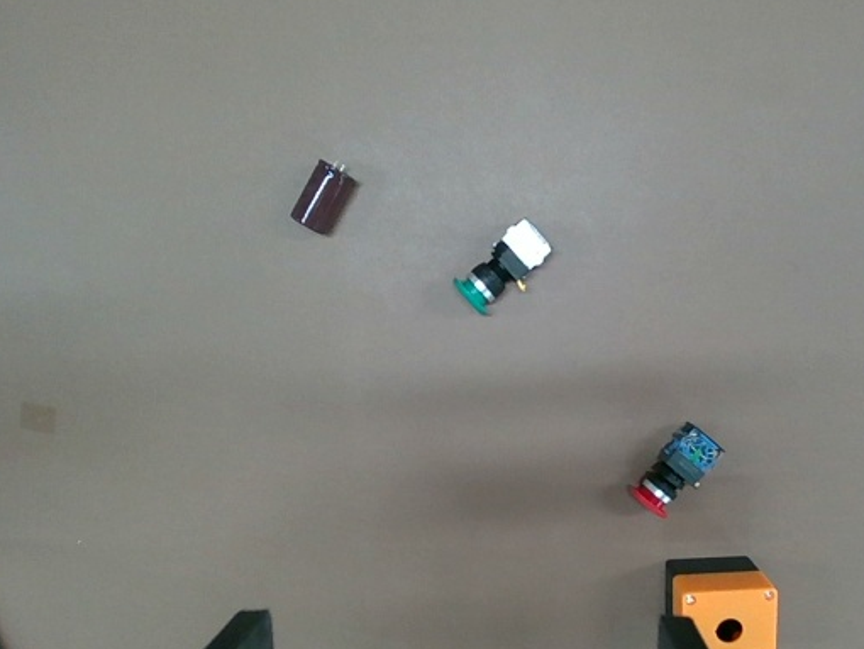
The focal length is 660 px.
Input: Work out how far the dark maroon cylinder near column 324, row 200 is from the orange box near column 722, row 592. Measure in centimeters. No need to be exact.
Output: Roughly 44 cm in a straight line.
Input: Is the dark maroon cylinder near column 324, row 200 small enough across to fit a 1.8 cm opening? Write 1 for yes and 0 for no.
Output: 0
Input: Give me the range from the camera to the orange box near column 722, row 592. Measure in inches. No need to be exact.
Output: Close to 21 in.
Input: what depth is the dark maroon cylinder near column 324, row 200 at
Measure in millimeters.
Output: Depth: 508 mm.
